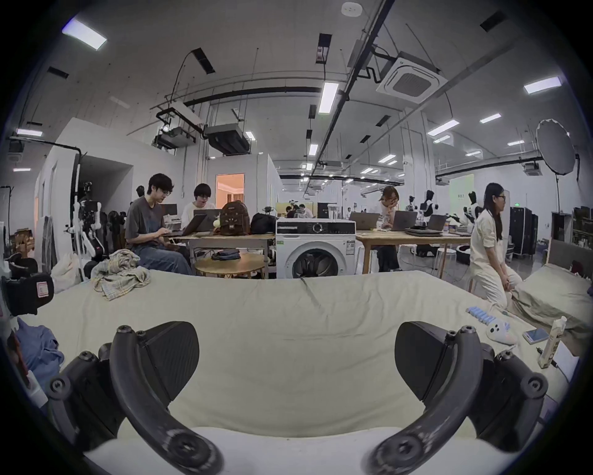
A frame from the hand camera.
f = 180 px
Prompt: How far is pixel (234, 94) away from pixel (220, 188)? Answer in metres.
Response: 3.77

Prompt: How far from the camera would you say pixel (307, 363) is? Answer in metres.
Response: 0.31

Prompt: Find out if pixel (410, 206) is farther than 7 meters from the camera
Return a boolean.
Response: false

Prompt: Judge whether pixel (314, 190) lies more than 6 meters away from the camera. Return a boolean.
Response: true

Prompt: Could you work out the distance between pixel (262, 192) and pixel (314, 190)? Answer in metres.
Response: 2.79

